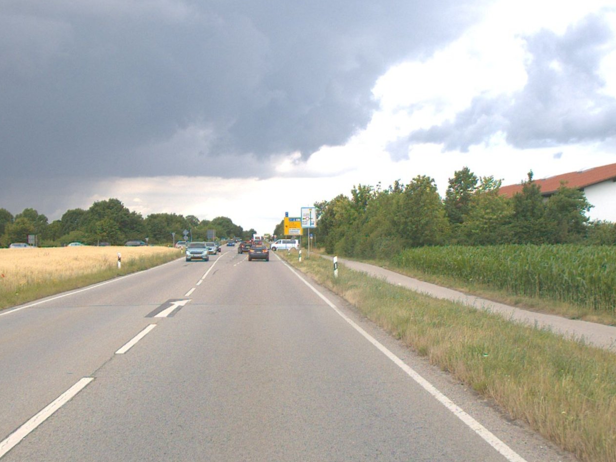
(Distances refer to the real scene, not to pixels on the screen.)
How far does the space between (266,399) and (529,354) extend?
3.42 m

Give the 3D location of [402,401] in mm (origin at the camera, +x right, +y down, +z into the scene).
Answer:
(929, 1606, 7871)

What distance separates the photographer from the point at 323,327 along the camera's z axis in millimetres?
14704

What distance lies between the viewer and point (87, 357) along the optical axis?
34.9 ft

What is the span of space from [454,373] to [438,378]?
0.23 metres

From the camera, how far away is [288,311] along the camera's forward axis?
17.9 meters

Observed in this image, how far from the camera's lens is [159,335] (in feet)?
43.2

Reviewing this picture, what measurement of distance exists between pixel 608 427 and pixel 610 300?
16.3 meters

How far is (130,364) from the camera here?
997cm

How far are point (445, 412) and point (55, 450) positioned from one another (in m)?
3.51

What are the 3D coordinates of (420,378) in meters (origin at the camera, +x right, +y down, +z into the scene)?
(1.31, 1.63, 9.25)

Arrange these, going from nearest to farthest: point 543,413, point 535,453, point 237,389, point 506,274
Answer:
point 535,453, point 543,413, point 237,389, point 506,274

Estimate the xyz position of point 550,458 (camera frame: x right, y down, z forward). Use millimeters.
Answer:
(1743, 1558, 5754)

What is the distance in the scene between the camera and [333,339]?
505 inches

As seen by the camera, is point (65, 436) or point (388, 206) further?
point (388, 206)

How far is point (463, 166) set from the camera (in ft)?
233

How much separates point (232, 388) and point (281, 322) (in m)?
7.00

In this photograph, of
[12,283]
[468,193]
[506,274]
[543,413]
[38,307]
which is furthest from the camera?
[468,193]

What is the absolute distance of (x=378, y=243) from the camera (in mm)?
68252

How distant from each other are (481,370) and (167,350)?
4.75m

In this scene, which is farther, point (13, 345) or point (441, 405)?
point (13, 345)

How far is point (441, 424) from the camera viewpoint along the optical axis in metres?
6.87

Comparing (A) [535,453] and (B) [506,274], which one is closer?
(A) [535,453]
